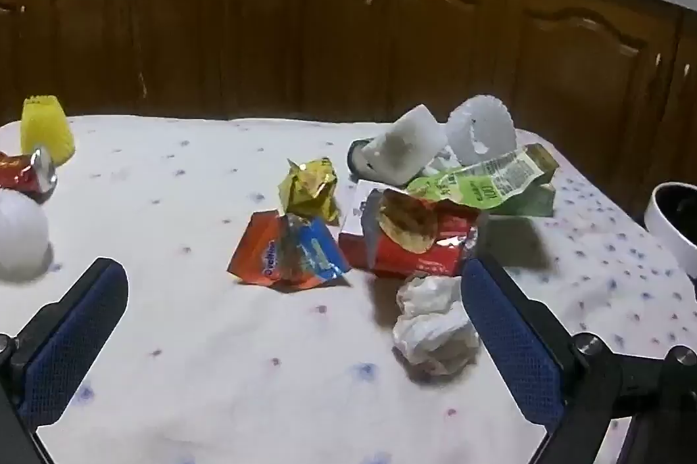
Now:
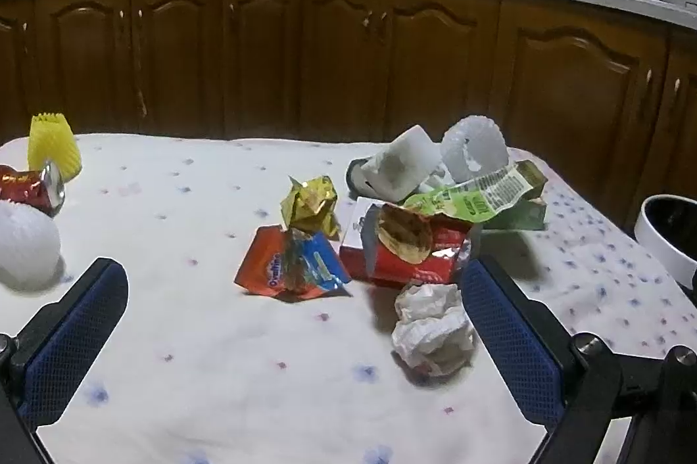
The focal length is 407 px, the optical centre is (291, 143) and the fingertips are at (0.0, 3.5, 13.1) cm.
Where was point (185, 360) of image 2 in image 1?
[175, 356]
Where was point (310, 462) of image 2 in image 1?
out of view
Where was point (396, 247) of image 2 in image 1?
[398, 236]
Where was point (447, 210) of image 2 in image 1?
[453, 196]
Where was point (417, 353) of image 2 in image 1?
[420, 351]
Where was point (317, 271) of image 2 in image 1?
[315, 260]
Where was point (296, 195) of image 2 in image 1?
[294, 178]
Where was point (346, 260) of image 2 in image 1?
[346, 248]
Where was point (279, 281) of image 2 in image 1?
[275, 270]
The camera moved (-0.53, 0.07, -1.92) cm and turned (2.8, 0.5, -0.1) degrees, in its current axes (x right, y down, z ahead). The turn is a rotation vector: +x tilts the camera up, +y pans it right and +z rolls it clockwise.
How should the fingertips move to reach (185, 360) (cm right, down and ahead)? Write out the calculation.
Match in image 1: (175, 356)
Lens distortion: noticeable, but triangulation still works here
Without the rotation = (175, 356) rotated by (-2.8, -0.5, 0.1) degrees = (167, 382)
Disparity in y = 382 - 360 = 22 px
Pixels from centre = 382 - 143 = 239 px
Depth = (focal length × move down - pixels from centre × move ahead) / disparity = (407 × 0.07 - 239 × (-1.92)) / 22 = (28.49 - (-458.88)) / 22 = 487.37 / 22 = 22.2 cm
Right of the camera ≈ -6.6 cm
Down from the camera ≈ 13.6 cm
Offset = (right, down, depth) - fingertips = (-6.6, 13.6, 22.2) - (0.0, 3.5, 13.1) = (-6.6, 10.1, 9.1) cm
Between the fingers? no
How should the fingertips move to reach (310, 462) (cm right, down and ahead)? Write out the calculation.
Match in image 1: out of view, so can't triangulate
Depth ≈ 16.7 cm
Right of the camera ≈ 1.0 cm
Down from the camera ≈ 17.0 cm
Offset = (right, down, depth) - fingertips = (1.0, 17.0, 16.7) - (0.0, 3.5, 13.1) = (1.0, 13.5, 3.6) cm
Between the fingers? no
